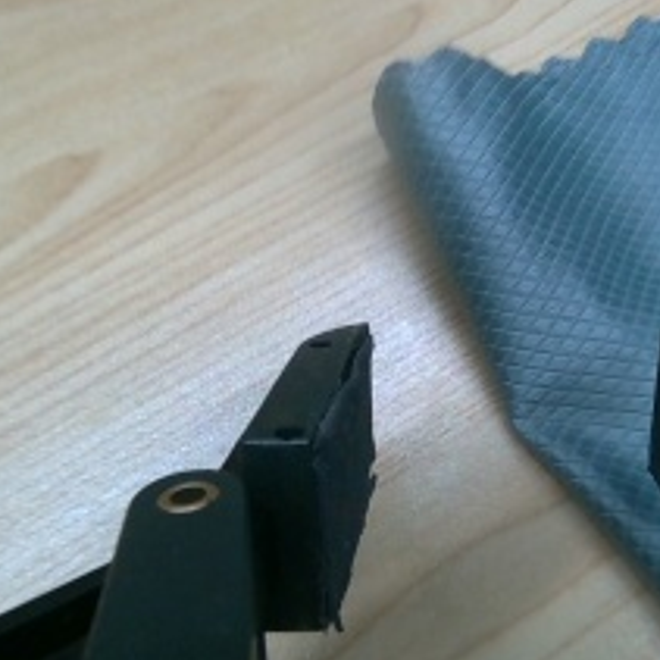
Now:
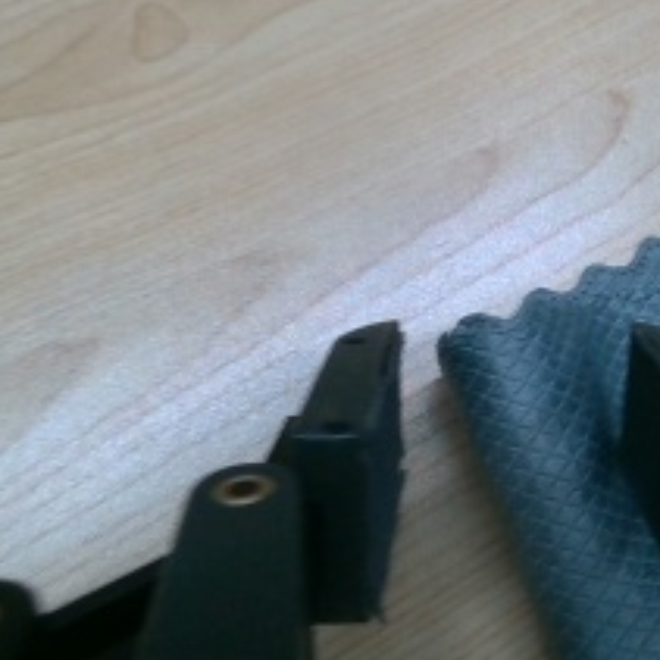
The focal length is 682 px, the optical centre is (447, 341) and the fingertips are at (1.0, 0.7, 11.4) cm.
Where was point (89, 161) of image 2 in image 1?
[89, 30]
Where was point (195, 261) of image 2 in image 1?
[177, 95]
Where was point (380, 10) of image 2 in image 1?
out of view
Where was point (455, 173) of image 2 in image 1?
[388, 24]
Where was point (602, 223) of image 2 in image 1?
[512, 51]
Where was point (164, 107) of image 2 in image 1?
out of view
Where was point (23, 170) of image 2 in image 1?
[36, 38]
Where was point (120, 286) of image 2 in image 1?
[117, 114]
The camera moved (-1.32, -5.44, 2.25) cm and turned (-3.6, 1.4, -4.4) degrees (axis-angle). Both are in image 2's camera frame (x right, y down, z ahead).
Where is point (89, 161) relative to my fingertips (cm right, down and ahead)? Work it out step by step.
In image 1: (89, 30)
Lens distortion: small
Without the rotation = (89, 30) rotated by (3.6, -1.4, 4.4) degrees = (83, -57)
Shift in y = -57 - 161 = -218 px
Pixels from centre = -57 - 341 = -398 px
Depth = (focal length * move down - pixels from centre * move ahead) / shift = (682 * (-5.44) - (-398) * 2.25) / (-218) = (-3710.08 - (-895.5)) / (-218) = -2814.58 / (-218) = 12.9 cm
Right of the camera ≈ -6.9 cm
Down from the camera ≈ -3.5 cm
Offset = (right, down, depth) - fingertips = (-6.9, -3.5, 12.9) - (1.0, 0.7, 11.4) = (-7.9, -4.2, 1.5) cm
Between the fingers? no
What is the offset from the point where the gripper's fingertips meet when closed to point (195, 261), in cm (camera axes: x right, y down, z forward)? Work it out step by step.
In image 1: (177, 95)
Lens distortion: small
Without the rotation = (177, 95) rotated by (3.6, -1.4, 4.4) degrees = (172, 21)
Shift in y = 21 - 261 = -240 px
Pixels from centre = 21 - 341 = -320 px
Depth = (focal length * move down - pixels from centre * move ahead) / shift = (682 * (-5.44) - (-320) * 2.25) / (-240) = (-3710.08 - (-720)) / (-240) = -2990.08 / (-240) = 12.5 cm
Right of the camera = (x - centre x) * depth / focal length = (195 - 447) * 12.5 / 682 = -4.6 cm
Down from the camera = (y - centre y) * depth / focal length = (261 - 341) * 12.5 / 682 = -1.5 cm
Offset = (right, down, depth) - fingertips = (-4.6, -1.5, 12.5) - (1.0, 0.7, 11.4) = (-5.6, -2.2, 1.1) cm
Between the fingers? no
